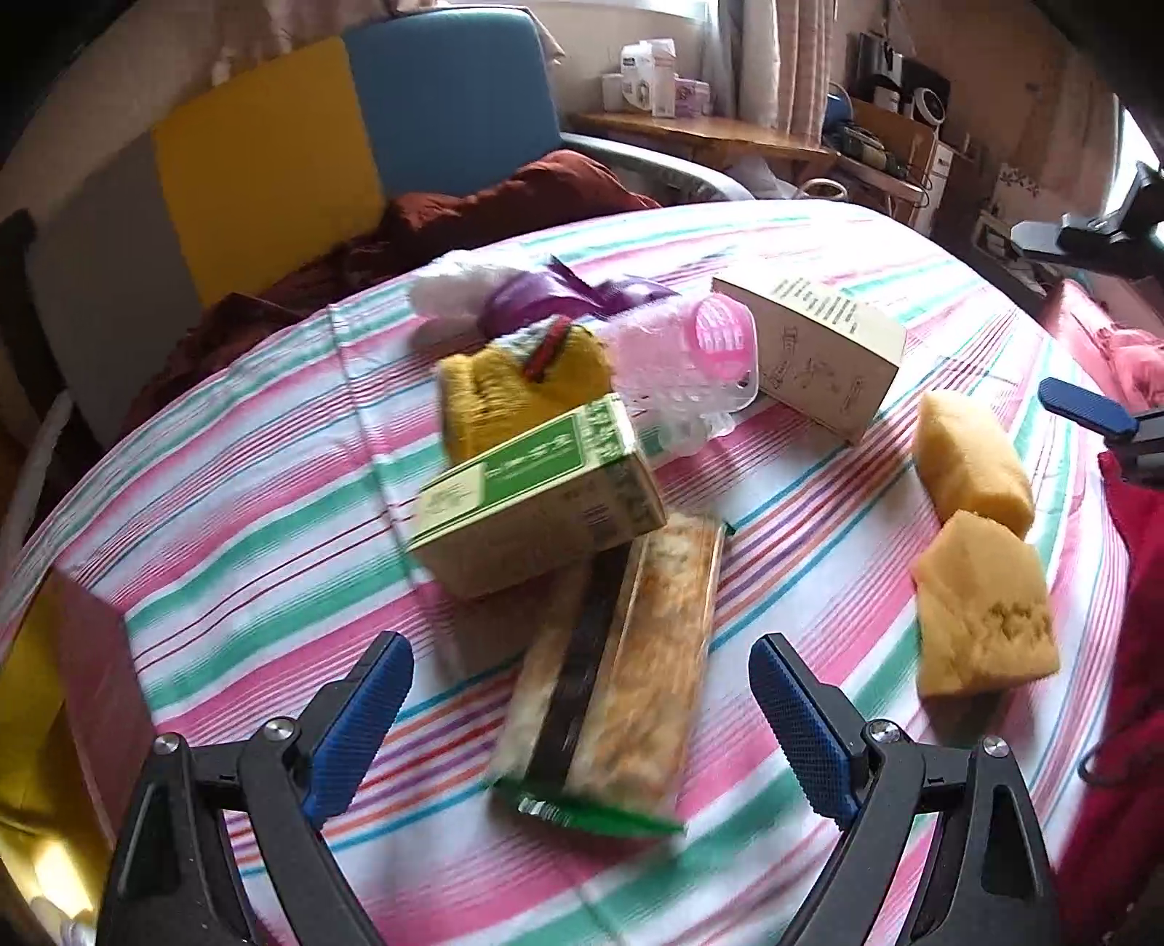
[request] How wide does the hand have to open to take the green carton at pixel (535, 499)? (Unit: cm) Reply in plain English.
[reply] A gripper closing on the green carton at pixel (535, 499) needs an opening of about 4.0 cm.
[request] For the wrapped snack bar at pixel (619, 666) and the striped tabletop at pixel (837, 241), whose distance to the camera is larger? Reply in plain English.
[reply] Looking at the wrapped snack bar at pixel (619, 666) and the striped tabletop at pixel (837, 241), the one further back is the striped tabletop.
